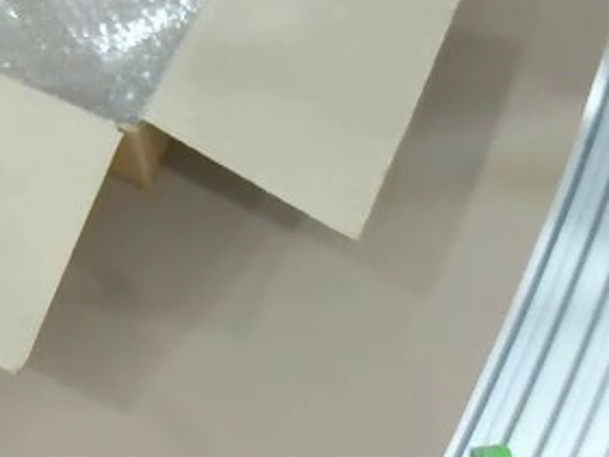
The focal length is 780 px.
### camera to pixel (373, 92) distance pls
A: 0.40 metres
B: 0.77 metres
A

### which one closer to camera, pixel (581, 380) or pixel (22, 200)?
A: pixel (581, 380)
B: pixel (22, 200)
B

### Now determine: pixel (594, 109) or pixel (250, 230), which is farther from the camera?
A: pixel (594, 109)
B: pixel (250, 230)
A

